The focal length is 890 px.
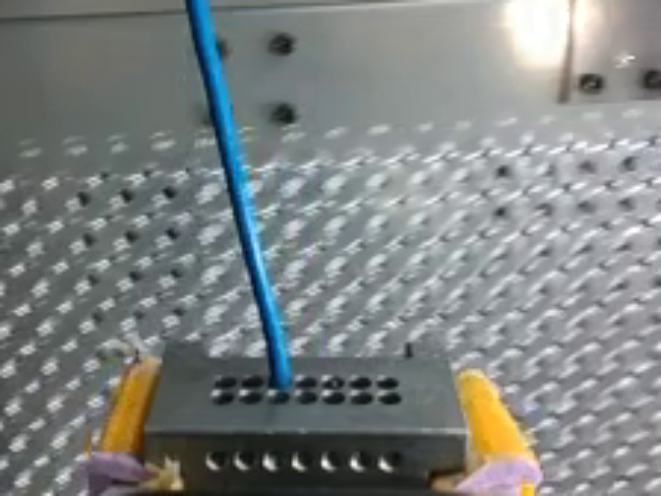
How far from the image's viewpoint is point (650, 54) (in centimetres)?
41.2

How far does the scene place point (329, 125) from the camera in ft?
1.347

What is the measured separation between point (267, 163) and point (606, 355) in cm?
20.0

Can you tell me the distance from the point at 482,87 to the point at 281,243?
0.118 m

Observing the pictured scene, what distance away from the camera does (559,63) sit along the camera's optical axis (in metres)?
0.414

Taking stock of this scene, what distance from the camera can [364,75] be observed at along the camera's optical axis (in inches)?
15.99

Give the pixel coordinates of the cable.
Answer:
(237, 163)

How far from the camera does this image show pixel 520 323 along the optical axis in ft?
1.472

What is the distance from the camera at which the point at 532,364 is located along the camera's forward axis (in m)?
0.457

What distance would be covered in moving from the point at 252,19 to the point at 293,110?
4.4 cm

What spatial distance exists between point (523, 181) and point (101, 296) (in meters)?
0.209

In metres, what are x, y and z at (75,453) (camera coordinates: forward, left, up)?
(0.442, 0.129, -0.103)

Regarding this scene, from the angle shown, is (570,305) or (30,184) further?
(570,305)

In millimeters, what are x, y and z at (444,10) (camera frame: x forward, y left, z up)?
(402, -51, 106)

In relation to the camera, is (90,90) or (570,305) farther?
(570,305)

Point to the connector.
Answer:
(302, 453)

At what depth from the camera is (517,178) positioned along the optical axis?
42.8 centimetres

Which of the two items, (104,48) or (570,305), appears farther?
(570,305)

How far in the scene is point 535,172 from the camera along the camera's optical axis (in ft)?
1.405
